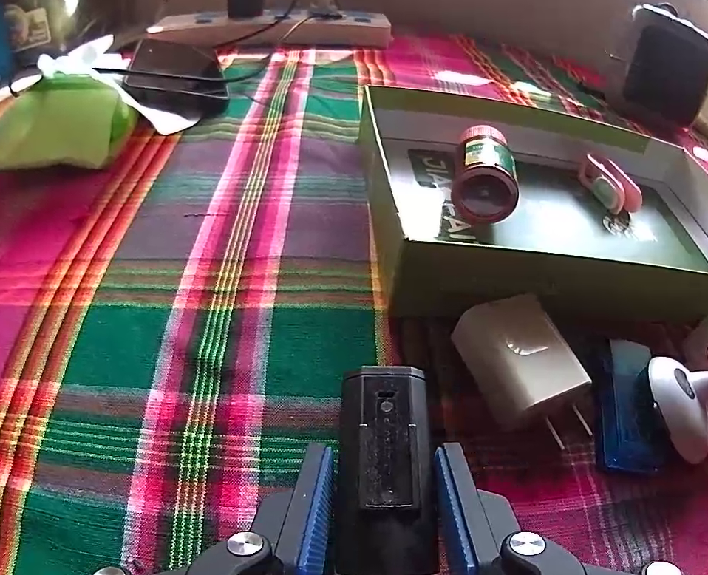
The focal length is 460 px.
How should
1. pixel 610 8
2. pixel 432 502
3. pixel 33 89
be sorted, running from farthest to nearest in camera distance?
pixel 610 8 > pixel 33 89 > pixel 432 502

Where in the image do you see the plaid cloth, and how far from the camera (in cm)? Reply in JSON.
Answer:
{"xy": [86, 354], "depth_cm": 14.3}

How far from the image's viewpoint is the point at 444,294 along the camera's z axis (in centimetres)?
15.5

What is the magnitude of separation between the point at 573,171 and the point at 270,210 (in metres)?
0.194

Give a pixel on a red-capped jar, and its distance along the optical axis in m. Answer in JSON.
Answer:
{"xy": [485, 173], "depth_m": 0.191}

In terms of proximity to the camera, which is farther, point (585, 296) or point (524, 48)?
point (524, 48)

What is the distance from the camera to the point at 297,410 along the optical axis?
13.7 cm

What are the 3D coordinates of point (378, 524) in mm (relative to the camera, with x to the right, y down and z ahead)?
(5, 56, 98)

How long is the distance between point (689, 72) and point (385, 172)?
425mm

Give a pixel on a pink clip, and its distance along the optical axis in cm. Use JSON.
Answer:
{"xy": [611, 180], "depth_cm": 23.4}

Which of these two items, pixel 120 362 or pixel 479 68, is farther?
pixel 479 68

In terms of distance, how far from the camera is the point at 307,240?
0.192 m

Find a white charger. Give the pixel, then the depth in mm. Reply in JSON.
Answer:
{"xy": [519, 365], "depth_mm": 131}

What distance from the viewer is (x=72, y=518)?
10.2 centimetres

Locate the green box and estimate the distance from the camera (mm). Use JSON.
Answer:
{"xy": [567, 273], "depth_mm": 150}

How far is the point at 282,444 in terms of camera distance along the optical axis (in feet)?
0.420

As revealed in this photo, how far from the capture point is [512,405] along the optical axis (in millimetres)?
126

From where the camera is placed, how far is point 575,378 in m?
0.130

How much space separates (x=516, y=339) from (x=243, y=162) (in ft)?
0.568

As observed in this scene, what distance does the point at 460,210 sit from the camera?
0.678 feet

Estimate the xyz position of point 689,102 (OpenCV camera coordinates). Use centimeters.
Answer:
(35.2, -21.3, 36.3)
